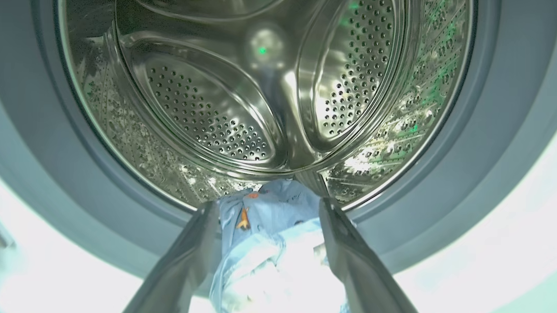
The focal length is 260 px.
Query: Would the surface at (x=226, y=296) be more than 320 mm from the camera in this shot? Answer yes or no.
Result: No.
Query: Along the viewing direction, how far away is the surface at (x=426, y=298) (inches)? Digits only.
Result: 8.0
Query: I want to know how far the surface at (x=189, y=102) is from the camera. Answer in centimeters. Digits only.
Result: 45.3
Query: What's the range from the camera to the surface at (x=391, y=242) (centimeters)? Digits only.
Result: 17.9
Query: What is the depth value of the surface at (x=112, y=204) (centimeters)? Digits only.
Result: 16.6
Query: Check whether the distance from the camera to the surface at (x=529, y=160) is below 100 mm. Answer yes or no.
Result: No.
